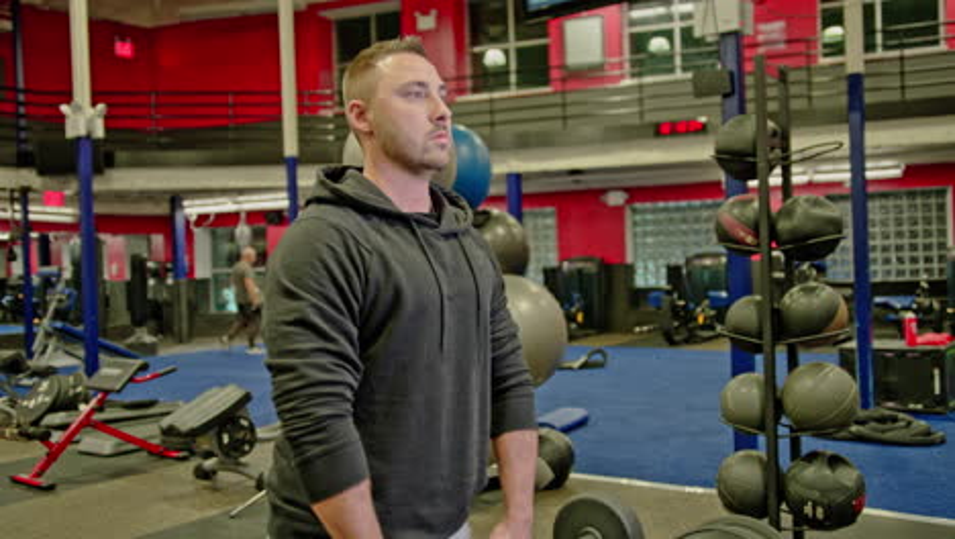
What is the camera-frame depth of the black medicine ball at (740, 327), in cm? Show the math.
Edge pixels: (751, 294), (751, 353)
Physical span parallel to the image plane ≈ 21.9 cm
Span in pixels = 353 - 294 = 59 px
Focal length ≈ 840 px
Distance from the camera = focal length * physical span / span in pixels = 840 * 21.9 / 59 = 311.8 cm
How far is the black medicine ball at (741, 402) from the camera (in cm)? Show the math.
Edge pixels: (745, 373), (745, 431)
Physical span parallel to the image plane ≈ 21.6 cm
Span in pixels = 431 - 373 = 58 px
Distance from the camera = focal length * physical span / span in pixels = 840 * 21.6 / 58 = 312.8 cm
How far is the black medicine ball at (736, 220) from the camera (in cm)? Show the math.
Edge pixels: (743, 194), (743, 253)
Physical span parallel to the image plane ≈ 22.4 cm
Span in pixels = 253 - 194 = 59 px
Distance from the camera = focal length * physical span / span in pixels = 840 * 22.4 / 59 = 318.9 cm
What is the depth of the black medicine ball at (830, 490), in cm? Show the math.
Edge pixels: (784, 490), (866, 490)
Physical span parallel to the image plane ≈ 28.2 cm
Span in pixels = 866 - 784 = 82 px
Distance from the camera = focal length * physical span / span in pixels = 840 * 28.2 / 82 = 288.9 cm
